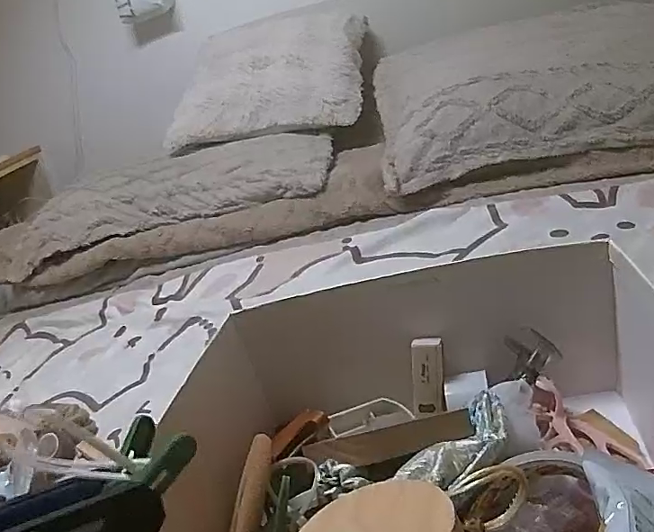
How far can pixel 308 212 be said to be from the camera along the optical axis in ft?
2.972

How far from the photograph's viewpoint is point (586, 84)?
82.1cm

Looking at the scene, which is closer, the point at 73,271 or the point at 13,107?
the point at 73,271

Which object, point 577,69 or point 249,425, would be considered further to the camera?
point 577,69

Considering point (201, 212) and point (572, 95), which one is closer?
point (572, 95)

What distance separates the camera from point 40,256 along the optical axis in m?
0.994

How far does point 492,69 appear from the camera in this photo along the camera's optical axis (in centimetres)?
89.6

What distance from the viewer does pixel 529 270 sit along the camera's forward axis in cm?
33.5

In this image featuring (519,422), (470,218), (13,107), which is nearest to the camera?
(519,422)

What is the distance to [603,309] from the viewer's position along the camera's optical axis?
0.330 m

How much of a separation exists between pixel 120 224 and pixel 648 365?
910 millimetres

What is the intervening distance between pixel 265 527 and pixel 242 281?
0.555 metres

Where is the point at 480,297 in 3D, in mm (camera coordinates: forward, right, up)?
(347, 98, -19)

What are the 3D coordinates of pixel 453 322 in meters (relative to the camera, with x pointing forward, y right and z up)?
(0.354, 0.082, -0.036)

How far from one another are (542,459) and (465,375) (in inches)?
5.53

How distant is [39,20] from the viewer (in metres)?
1.260

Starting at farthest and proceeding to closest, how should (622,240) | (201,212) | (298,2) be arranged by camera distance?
(298,2)
(201,212)
(622,240)

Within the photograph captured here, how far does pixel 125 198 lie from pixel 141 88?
0.468 metres

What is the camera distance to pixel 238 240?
3.047ft

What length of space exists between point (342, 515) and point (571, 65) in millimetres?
889

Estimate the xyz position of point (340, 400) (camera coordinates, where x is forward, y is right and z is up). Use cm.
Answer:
(38.6, 0.9, -9.4)

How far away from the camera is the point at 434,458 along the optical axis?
222 millimetres

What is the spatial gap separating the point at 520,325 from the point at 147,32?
125.5 cm
